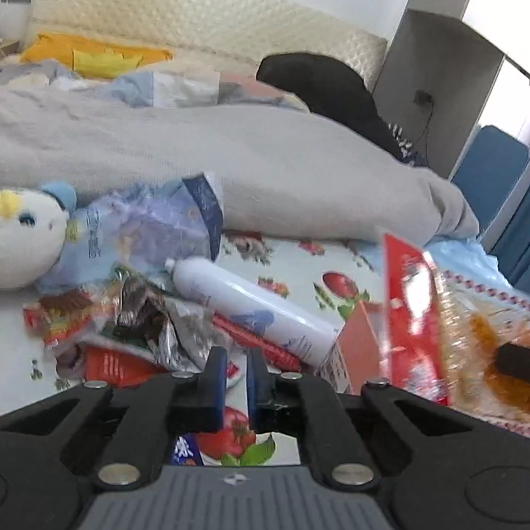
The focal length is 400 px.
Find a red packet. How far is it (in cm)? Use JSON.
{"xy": [412, 365], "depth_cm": 17.0}
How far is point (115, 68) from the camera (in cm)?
135.7
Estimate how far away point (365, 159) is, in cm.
91.4
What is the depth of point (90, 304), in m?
0.412
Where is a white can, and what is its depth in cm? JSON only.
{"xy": [253, 307], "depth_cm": 47.0}
